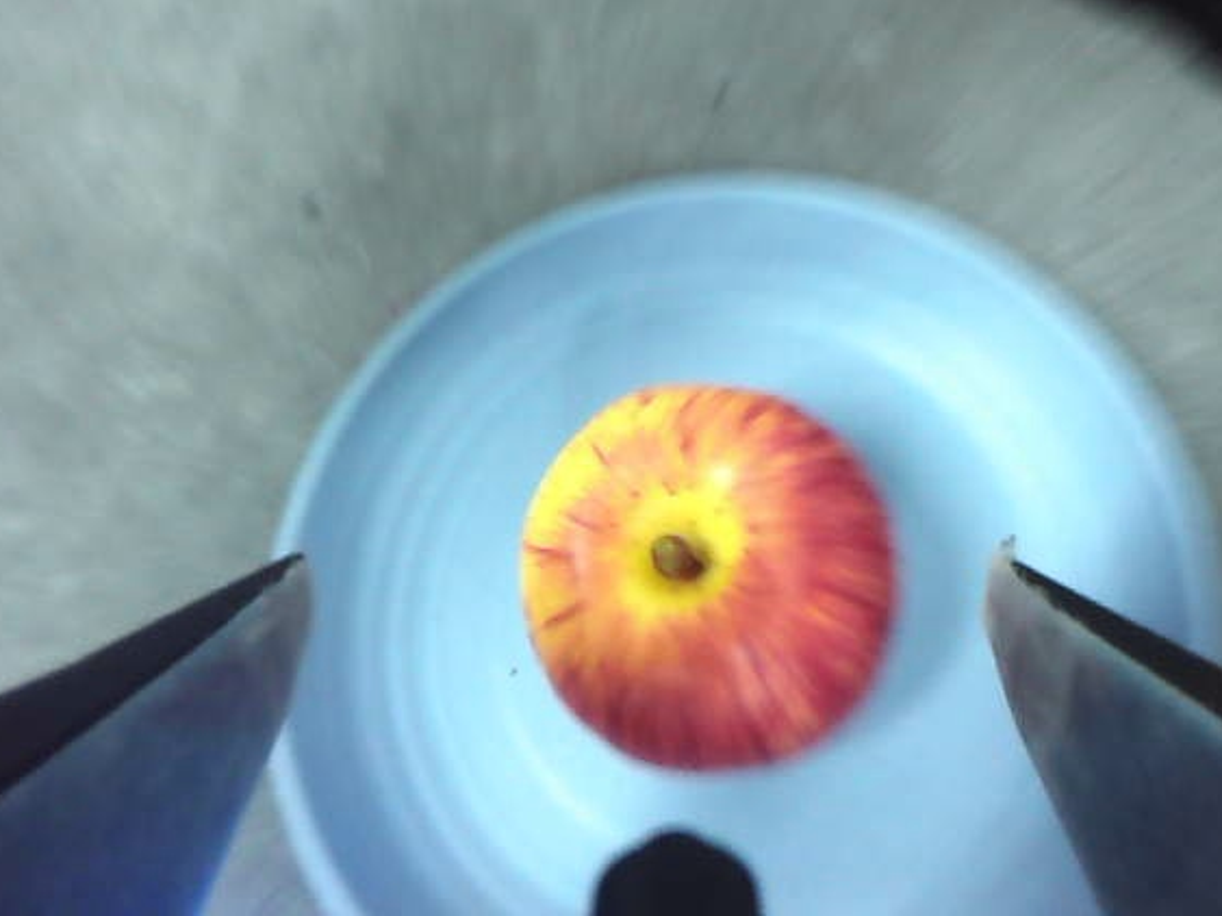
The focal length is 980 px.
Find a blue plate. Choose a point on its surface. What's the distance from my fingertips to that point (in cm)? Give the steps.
Where the fingertips would meet: pixel (660, 580), depth ≈ 13.4 cm
Blue plate: pixel (443, 786), depth ≈ 22.0 cm
Ahead = object depth - fingertip depth = 22.0 - 13.4 = 8.6 cm
Right of the fingertips ≈ -4.9 cm
Down from the fingertips ≈ 6.2 cm
Total distance = √(ahead² + right² + down²) = √(8.6² + (-4.9)² + 6.2²) = 11.7 cm
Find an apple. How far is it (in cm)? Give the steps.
Pixel: (710, 578)
Edges: (708, 387), (708, 767)
Size in pixels = 767 - 387 = 380 px
Actual size ≈ 6.9 cm
Distance from the camera = focal length × actual size / size in pixels = 980 × 6.9 / 380 = 17.8 cm
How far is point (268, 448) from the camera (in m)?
0.255
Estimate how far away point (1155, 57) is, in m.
0.263
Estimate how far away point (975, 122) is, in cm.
26.4
